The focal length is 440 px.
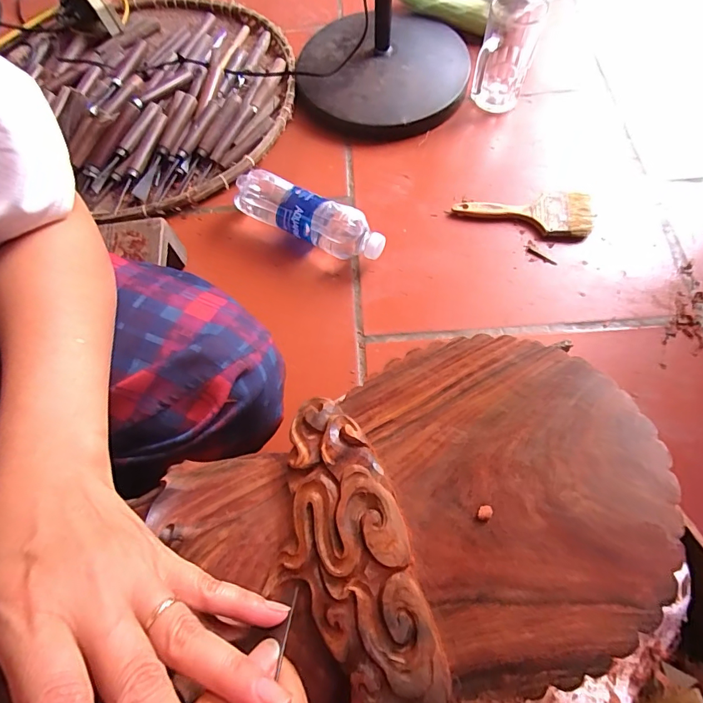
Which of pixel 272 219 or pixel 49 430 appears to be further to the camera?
pixel 272 219

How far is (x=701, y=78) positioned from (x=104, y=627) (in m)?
1.539

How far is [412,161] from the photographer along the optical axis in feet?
2.110

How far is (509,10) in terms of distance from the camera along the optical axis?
69.1cm

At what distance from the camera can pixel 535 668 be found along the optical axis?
0.580 ft

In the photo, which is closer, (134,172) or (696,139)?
(134,172)

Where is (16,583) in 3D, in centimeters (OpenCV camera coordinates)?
(-12.3, 8.5, 16.0)

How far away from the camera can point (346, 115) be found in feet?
2.114

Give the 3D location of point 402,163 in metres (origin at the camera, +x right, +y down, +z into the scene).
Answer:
(0.076, -0.277, 0.640)

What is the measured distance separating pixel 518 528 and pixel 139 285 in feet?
1.065

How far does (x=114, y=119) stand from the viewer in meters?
0.653

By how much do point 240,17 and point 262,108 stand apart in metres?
0.260

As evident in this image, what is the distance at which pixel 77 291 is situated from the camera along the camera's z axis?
28.7 centimetres

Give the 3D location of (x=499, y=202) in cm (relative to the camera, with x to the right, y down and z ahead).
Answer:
(19.9, -20.1, 58.6)

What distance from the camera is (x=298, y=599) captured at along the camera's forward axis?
0.216m

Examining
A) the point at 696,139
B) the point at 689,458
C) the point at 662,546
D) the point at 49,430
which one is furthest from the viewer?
the point at 696,139

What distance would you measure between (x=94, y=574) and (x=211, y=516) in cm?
8.1

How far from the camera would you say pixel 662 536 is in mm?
188

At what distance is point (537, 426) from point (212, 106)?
0.670 metres

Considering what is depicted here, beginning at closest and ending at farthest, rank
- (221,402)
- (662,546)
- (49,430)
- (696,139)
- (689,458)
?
(662,546), (49,430), (221,402), (689,458), (696,139)

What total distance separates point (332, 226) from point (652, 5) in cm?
109.0

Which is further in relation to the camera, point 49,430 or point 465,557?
point 49,430

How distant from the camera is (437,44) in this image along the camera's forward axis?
68.3 cm
